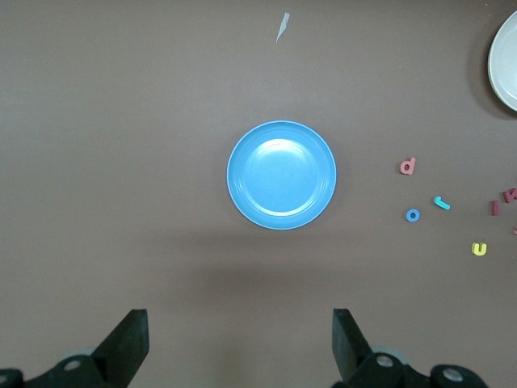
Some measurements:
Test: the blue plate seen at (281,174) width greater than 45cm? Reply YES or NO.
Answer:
NO.
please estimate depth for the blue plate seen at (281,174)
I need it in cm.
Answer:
I'd estimate 58.3cm.
